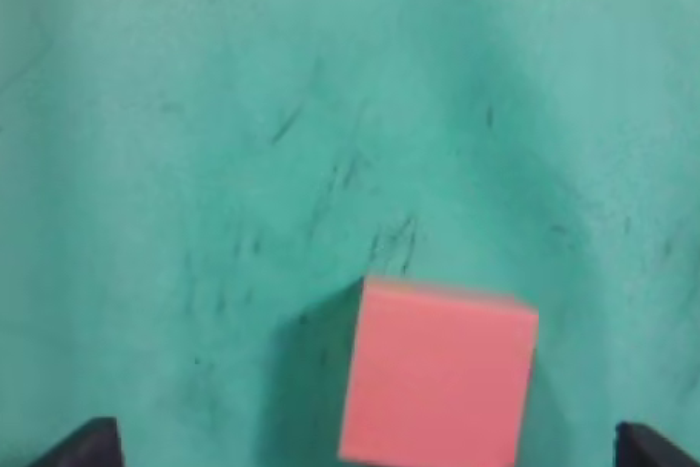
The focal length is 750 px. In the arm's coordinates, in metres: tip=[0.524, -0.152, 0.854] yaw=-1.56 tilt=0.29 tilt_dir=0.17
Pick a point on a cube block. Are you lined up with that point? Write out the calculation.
Cube block: at (439, 381)
Spot straight below the gripper: (364, 399)
Error right in the image ≈ 0.013 m
Error up in the image ≈ 0.003 m
Image right, in the arm's axes = (cos(yaw), sin(yaw)) = (cos(-1.56), sin(-1.56)) = (0.011, -1.000)
Image up, in the arm's axes = (-sin(yaw), cos(yaw)) = (1.000, 0.011)
Move = error right × image right + error up × image up = 0.013 × (0.011, -1.000) + 0.003 × (1.000, 0.011) = (0.003, -0.013) m
Goal = tip + move = (0.524, -0.152) + (0.003, -0.013) = (0.527, -0.165) m
Distance to move = √(0.003² + (-0.013)²) = 0.013 m
Lined up (within 0.02 m)? 0.013 < 0.02, so yes
